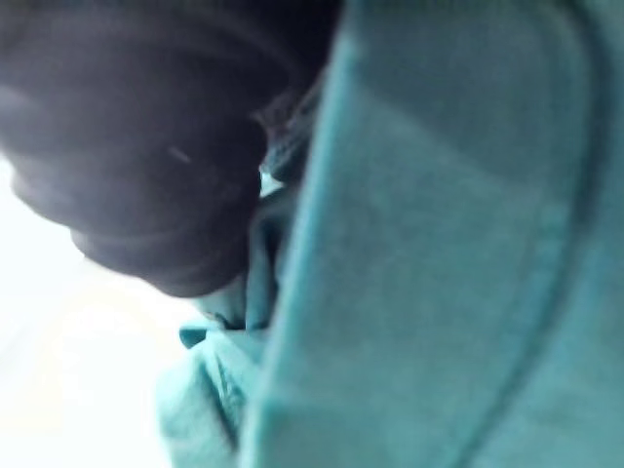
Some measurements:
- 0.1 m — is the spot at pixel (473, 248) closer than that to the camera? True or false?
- True.
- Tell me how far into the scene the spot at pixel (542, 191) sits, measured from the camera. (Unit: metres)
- 0.061 m.
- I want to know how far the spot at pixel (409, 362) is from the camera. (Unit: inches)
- 2.7 in.
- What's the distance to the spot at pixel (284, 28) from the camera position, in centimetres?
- 6.1 cm.
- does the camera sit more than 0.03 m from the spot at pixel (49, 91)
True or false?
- True.
